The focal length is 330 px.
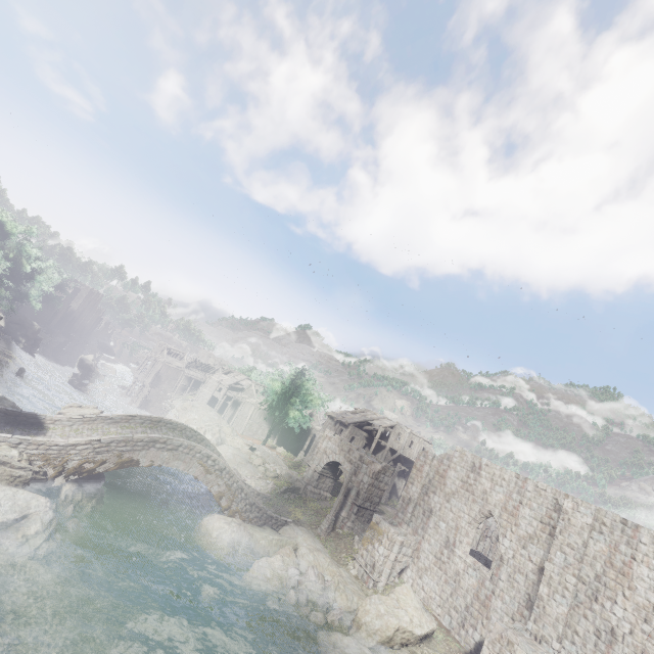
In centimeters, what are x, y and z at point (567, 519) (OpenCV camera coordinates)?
(1258, 1007, 1709)

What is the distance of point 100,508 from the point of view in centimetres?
1812

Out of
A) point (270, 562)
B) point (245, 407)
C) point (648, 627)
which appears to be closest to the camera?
point (648, 627)

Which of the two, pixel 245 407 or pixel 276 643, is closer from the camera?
pixel 276 643

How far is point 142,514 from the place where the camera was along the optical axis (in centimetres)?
1997

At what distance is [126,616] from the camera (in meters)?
12.8

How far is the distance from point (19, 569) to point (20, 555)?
71cm

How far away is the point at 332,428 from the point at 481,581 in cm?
2613

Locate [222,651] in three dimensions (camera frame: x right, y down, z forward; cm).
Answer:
(-423, 1312, 1322)

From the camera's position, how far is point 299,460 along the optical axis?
151ft

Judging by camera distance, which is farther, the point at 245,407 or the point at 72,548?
the point at 245,407

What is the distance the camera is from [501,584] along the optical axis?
18.0m

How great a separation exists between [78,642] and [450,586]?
1870 centimetres

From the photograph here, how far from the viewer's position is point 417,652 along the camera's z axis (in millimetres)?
16625

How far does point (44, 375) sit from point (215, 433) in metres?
20.3

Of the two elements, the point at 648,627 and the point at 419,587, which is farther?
the point at 419,587

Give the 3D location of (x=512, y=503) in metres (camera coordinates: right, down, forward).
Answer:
(11.05, 10.50, 19.48)

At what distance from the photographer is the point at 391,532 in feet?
69.8

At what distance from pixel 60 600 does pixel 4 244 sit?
40255 mm

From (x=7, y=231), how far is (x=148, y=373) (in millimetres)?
48416

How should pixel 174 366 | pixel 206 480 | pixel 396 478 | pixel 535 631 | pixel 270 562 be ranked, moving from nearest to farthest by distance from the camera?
pixel 535 631 → pixel 270 562 → pixel 206 480 → pixel 396 478 → pixel 174 366

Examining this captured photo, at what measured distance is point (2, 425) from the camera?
17453mm

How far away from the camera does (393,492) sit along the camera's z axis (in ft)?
137
